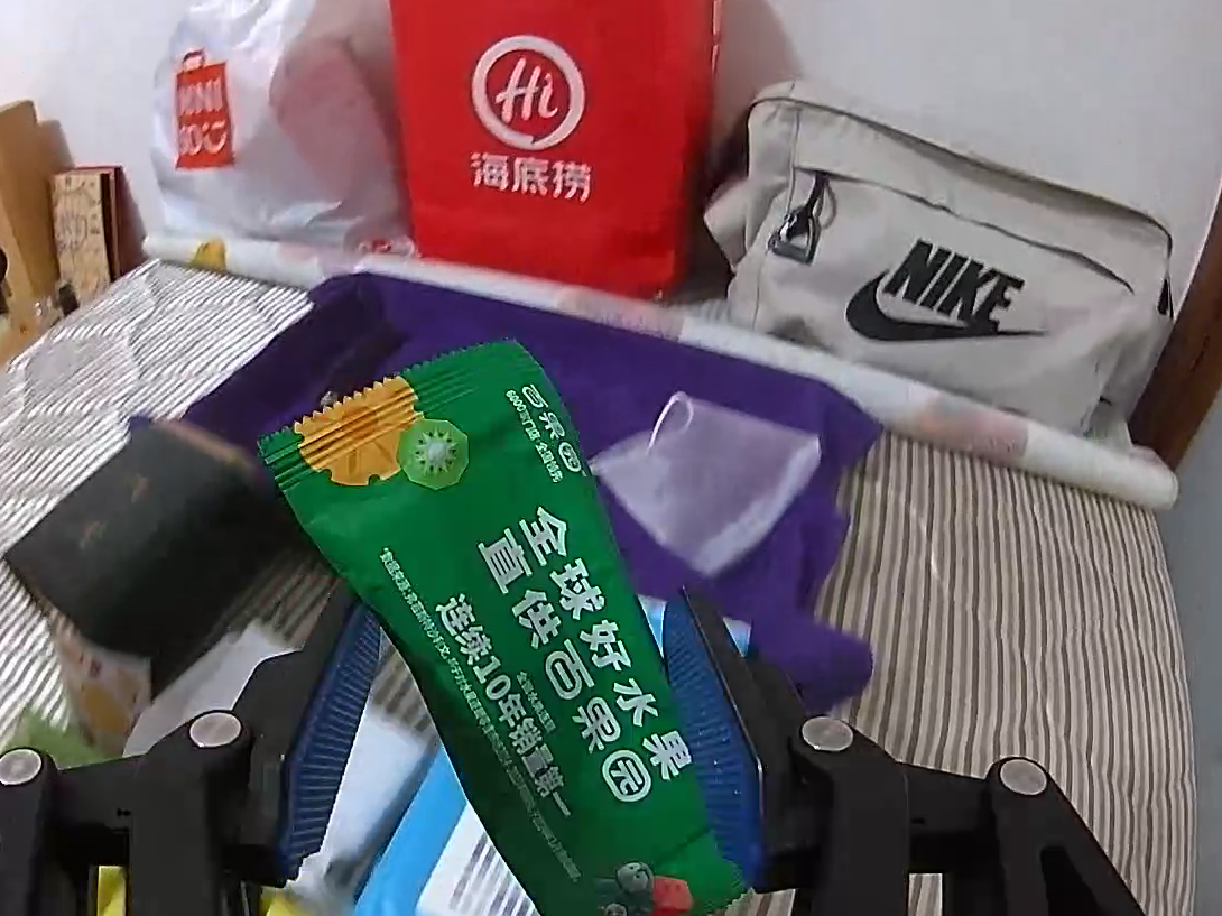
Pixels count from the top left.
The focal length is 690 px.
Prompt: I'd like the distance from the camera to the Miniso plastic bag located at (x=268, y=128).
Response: Approximately 48.0 cm.

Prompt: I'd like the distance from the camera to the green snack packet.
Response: Approximately 11.5 cm.

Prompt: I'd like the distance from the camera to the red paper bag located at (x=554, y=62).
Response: Approximately 43.0 cm.

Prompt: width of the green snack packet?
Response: Approximately 4.0 cm.

